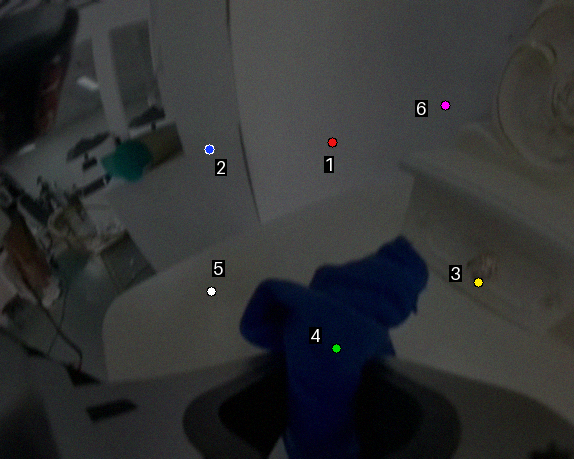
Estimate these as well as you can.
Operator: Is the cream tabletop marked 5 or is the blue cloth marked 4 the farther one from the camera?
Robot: the cream tabletop
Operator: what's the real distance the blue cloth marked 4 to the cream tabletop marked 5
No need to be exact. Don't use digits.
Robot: thirteen centimetres
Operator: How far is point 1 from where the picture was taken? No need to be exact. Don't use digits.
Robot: forty centimetres
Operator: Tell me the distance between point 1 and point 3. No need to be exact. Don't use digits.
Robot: thirty-nine centimetres
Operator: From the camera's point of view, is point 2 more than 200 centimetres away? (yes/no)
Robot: no
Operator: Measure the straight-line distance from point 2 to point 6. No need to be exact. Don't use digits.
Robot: eighty-three centimetres
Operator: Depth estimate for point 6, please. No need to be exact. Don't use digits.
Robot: eighteen centimetres
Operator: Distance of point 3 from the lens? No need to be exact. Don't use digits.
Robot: ten centimetres
